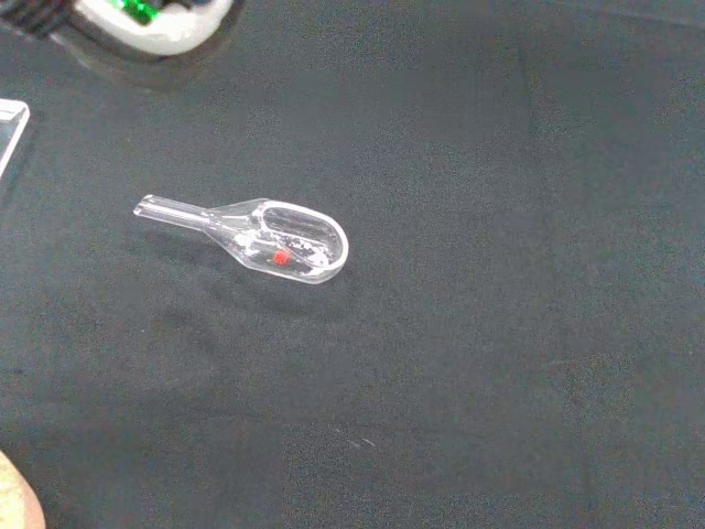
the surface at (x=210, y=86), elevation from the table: 0 inches
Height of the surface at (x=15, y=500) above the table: 1 inch
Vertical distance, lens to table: 11 inches
